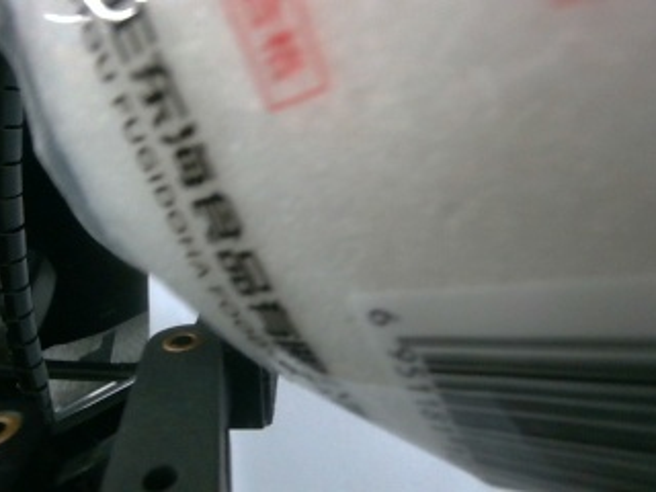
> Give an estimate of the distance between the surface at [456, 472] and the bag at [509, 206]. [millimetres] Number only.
142
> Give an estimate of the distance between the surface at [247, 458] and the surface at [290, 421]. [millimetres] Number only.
23
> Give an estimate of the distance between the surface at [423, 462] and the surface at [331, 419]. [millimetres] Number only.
43
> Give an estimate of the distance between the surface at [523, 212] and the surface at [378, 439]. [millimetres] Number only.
154
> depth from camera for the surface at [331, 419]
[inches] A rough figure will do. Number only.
7
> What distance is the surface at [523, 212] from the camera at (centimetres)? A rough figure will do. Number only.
4
